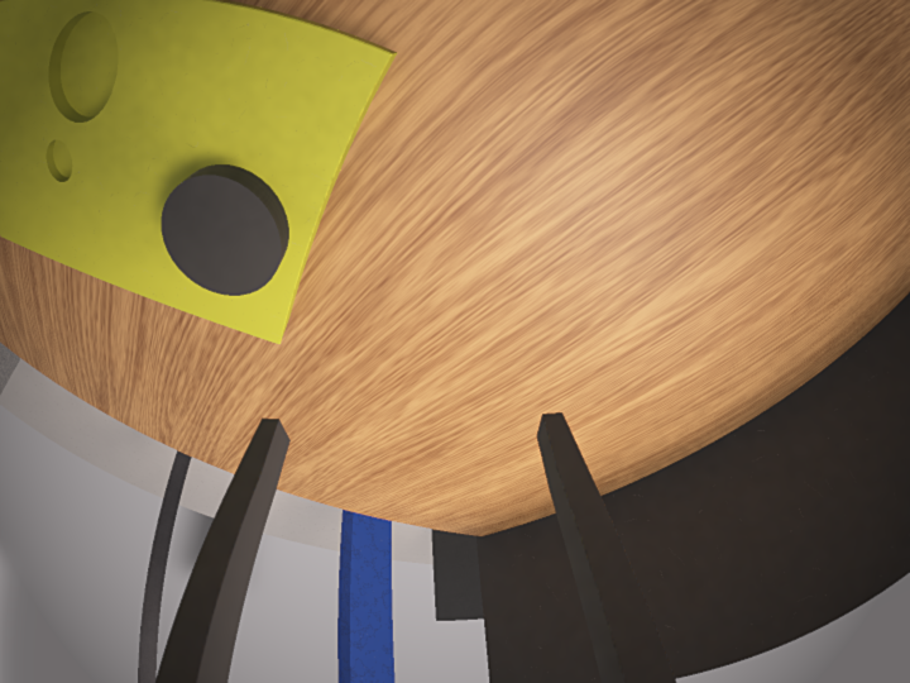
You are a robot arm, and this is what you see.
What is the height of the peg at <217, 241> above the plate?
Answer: 0.011 metres.
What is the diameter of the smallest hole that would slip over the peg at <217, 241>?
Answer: 0.055 metres.
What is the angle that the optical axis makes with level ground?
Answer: 43°.
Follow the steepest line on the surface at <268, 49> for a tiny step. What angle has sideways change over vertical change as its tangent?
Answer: 90°.
